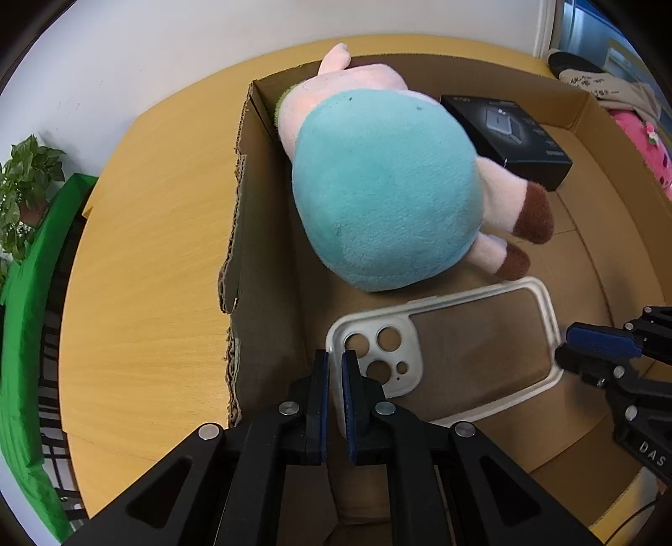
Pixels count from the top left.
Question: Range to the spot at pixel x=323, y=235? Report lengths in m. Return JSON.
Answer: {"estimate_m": 0.106}

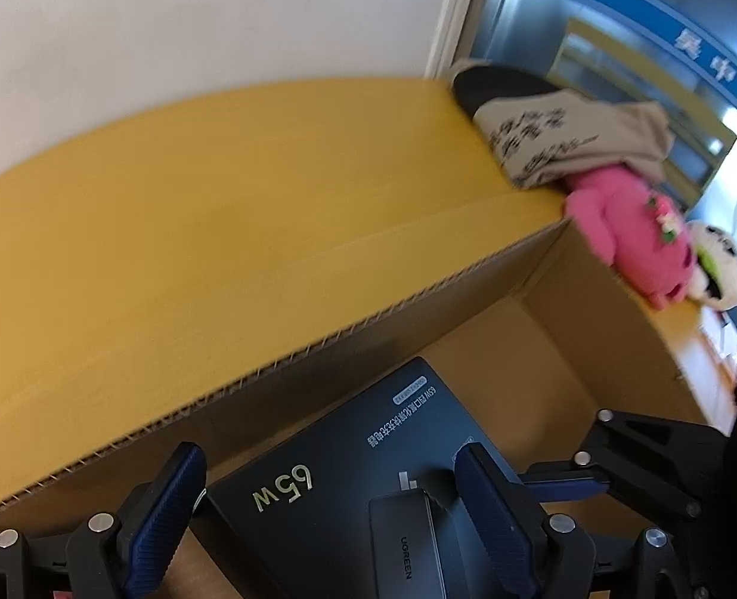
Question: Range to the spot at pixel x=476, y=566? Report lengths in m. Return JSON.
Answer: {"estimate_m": 0.099}

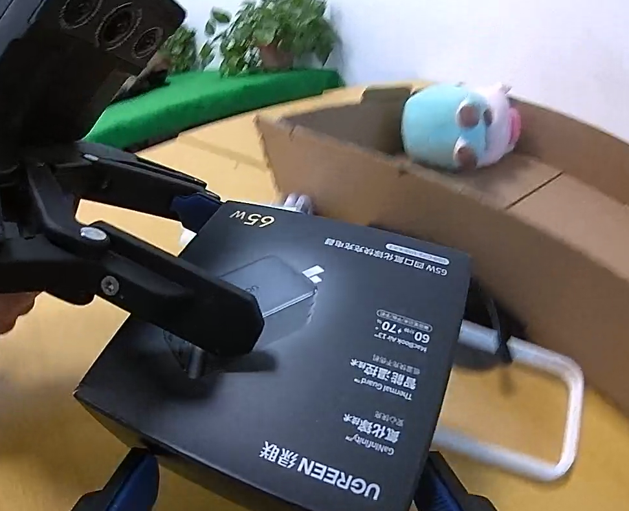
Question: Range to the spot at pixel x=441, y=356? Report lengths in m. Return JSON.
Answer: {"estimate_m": 0.112}

